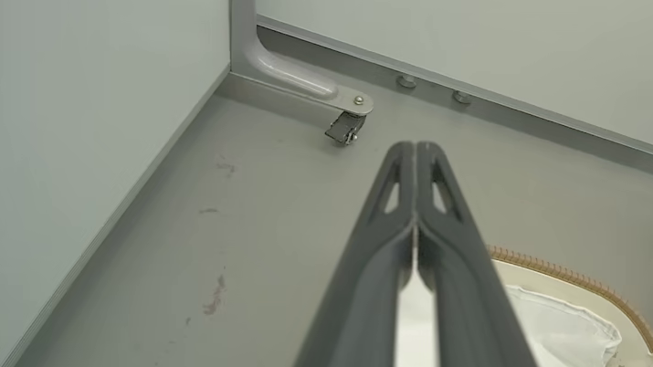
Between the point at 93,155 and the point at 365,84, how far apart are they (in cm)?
48.9

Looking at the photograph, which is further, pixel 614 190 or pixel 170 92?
pixel 614 190

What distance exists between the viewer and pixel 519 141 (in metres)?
0.75

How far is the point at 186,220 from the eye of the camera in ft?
1.91

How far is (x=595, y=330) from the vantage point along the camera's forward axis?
437 millimetres

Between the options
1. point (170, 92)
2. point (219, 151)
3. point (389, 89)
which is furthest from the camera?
point (389, 89)

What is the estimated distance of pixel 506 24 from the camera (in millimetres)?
606

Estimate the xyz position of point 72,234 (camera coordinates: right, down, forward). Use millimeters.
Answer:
(-212, 41, 419)

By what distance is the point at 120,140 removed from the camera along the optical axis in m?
0.44

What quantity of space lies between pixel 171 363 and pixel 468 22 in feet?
1.87

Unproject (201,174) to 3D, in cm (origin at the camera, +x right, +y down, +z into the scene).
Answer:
(-16.2, -1.4, 62.5)

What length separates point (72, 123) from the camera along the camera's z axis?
0.36 meters

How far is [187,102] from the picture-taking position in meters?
0.55

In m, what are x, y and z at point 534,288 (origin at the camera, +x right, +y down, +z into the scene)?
(0.217, 0.111, 0.448)

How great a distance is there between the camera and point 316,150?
0.68 metres

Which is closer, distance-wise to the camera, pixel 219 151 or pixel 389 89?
pixel 219 151

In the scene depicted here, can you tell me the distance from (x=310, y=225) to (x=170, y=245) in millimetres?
164

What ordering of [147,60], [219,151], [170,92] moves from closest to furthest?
[147,60], [170,92], [219,151]

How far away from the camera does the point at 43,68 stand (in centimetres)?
30.9

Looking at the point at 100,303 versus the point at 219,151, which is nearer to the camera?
the point at 100,303

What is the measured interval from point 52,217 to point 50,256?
0.123 ft

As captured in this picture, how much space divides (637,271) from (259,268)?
55.2 cm

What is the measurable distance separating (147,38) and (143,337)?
29.8cm
